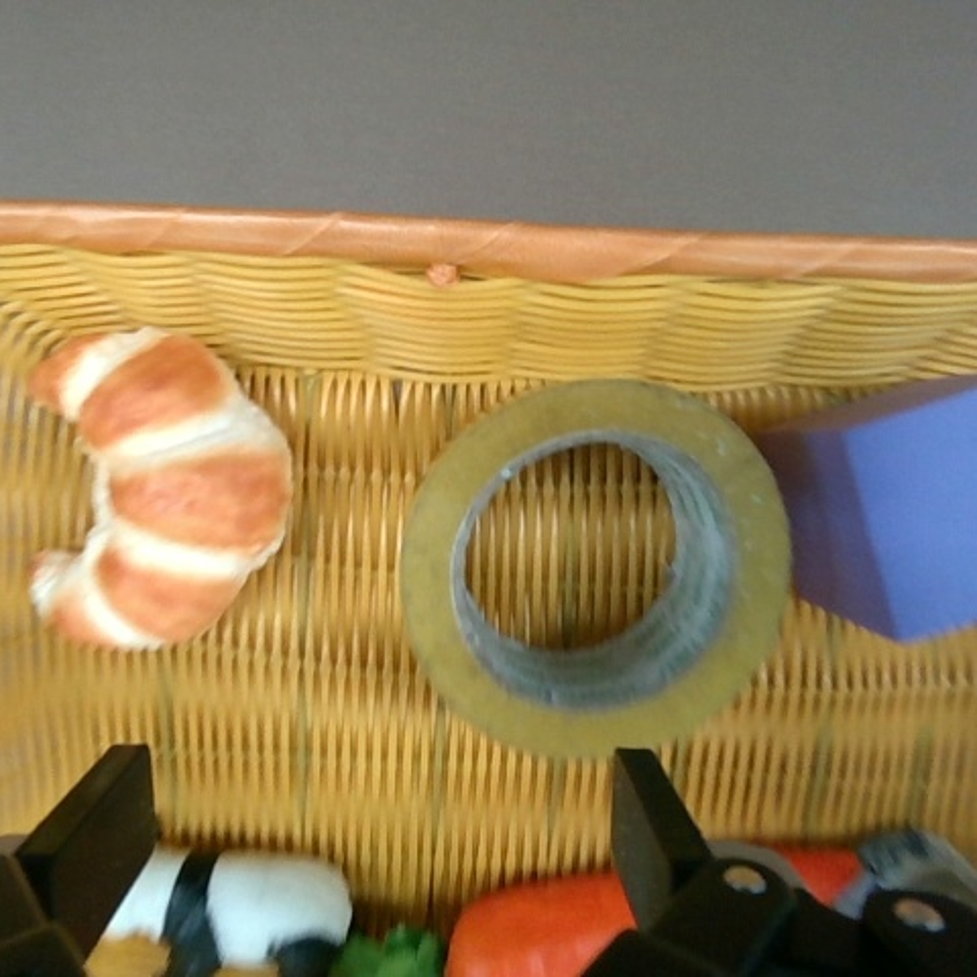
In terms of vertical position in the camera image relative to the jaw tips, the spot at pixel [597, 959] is further down.
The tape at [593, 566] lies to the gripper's right.
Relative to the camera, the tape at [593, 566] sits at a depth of 10.9in.
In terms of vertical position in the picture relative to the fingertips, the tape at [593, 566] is further up.
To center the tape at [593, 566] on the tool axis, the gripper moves 2.6in right and 1.1in up.
